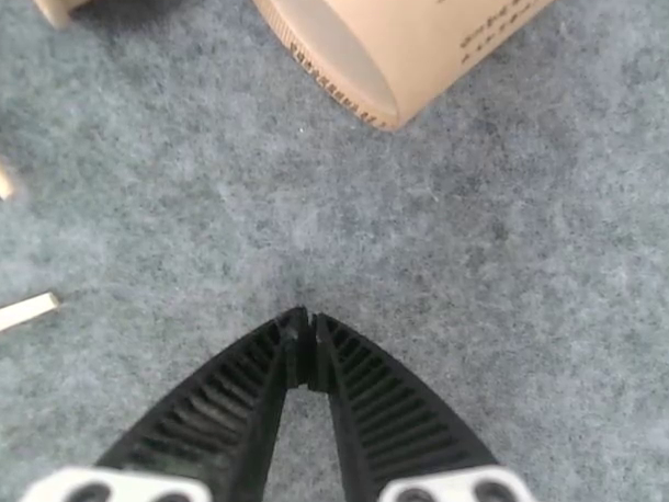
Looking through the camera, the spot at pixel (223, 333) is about one hundred thirty-two millimetres away.
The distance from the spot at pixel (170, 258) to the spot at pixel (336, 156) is fifty-three millimetres.
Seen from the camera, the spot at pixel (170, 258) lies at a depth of one hundred thirty-one millimetres.
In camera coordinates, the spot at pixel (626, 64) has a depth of one hundred fifty-five millimetres.
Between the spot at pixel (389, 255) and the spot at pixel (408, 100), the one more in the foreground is the spot at pixel (408, 100).
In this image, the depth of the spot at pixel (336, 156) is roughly one hundred forty millimetres.
